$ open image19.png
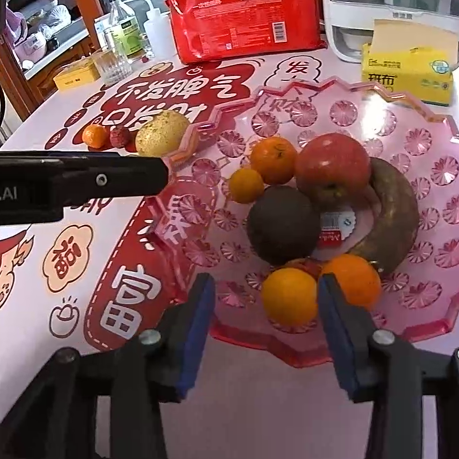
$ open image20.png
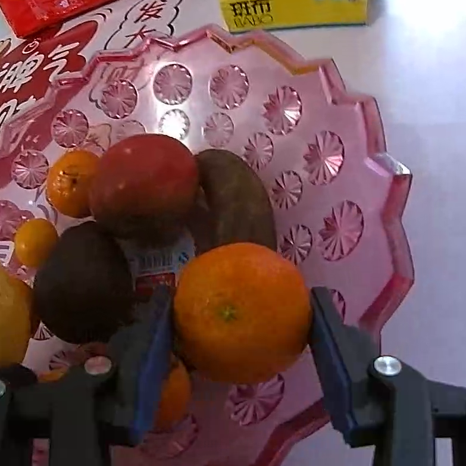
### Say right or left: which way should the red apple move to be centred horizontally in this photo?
Right

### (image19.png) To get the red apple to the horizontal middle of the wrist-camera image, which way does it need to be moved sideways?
Left

